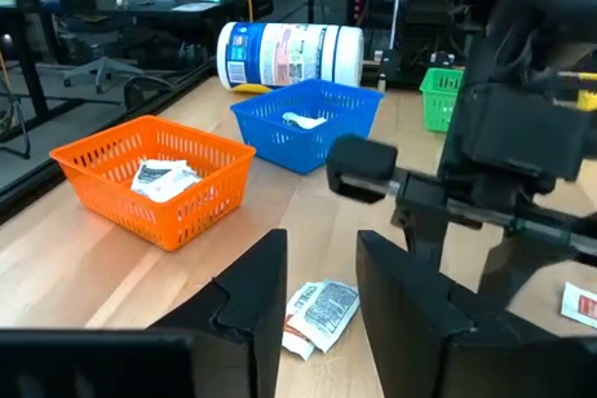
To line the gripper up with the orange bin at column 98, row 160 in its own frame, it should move 19.5 cm left and 7.0 cm down.
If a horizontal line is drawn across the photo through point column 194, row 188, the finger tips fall below it.
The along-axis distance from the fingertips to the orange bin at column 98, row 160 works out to 29.4 cm.
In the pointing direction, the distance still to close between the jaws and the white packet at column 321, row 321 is 12.3 cm.
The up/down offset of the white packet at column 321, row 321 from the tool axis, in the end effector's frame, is 12.2 cm down.
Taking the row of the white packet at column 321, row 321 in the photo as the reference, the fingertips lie above it.
